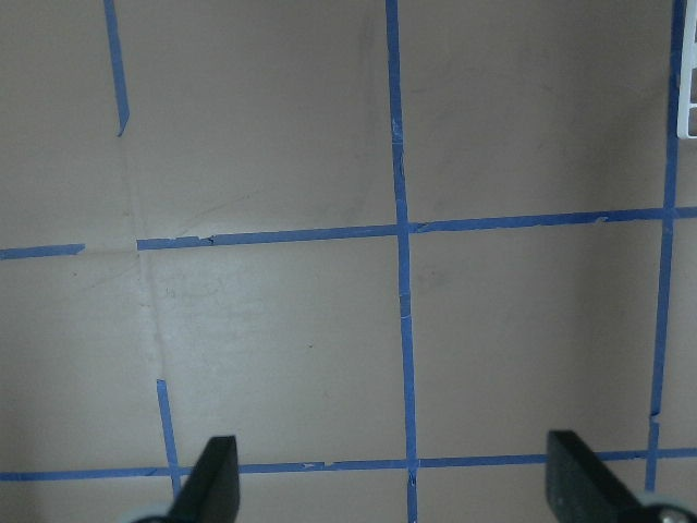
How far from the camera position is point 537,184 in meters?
0.453

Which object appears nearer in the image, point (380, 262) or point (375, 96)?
point (375, 96)

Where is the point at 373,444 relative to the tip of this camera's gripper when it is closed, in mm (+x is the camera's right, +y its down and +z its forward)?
(11, 126, 351)

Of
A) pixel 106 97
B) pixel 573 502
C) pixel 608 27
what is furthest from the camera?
pixel 106 97

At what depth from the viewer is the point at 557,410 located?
0.496 meters

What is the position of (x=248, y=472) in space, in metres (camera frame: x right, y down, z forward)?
(-0.105, 0.218, 0.523)

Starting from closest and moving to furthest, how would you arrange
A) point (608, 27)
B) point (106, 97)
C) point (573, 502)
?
point (573, 502) → point (608, 27) → point (106, 97)

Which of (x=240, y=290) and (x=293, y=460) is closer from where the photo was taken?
(x=240, y=290)

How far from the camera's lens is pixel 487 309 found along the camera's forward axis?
1.569ft

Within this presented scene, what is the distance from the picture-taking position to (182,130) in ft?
1.496

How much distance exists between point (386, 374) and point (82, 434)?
321 mm

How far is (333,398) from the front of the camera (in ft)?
1.649

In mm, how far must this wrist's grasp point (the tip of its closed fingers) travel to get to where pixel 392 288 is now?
320

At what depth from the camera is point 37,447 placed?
528 millimetres

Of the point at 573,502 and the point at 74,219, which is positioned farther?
the point at 74,219

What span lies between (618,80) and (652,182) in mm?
95

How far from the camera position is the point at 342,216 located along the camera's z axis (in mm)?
466

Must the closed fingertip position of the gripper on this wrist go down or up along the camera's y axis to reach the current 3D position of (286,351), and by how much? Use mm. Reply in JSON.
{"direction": "down", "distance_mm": 30}

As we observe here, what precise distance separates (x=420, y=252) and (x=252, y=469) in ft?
0.929

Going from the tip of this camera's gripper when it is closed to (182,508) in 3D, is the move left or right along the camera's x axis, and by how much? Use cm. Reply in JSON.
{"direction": "left", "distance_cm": 4.9}

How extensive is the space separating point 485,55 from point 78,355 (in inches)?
18.79

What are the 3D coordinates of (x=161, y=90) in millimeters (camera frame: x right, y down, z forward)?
(-168, -152, 450)

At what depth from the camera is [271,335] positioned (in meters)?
0.492

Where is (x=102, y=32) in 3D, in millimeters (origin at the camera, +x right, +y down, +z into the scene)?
(-217, -201, 442)

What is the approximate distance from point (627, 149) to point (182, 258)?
0.415 m

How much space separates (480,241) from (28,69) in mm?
436

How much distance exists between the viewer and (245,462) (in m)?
0.521
